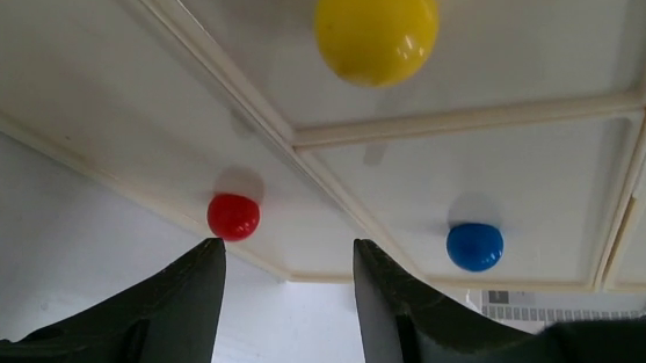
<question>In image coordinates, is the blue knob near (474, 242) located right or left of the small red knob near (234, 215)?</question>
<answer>Right.</answer>
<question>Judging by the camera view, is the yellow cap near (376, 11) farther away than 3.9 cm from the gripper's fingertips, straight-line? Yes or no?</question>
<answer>Yes.</answer>
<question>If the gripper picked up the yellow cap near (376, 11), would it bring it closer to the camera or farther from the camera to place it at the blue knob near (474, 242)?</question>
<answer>Farther.</answer>
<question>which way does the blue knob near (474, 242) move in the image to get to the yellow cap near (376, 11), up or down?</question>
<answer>Up.</answer>
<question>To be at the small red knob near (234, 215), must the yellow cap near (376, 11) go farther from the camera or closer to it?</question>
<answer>Farther.</answer>
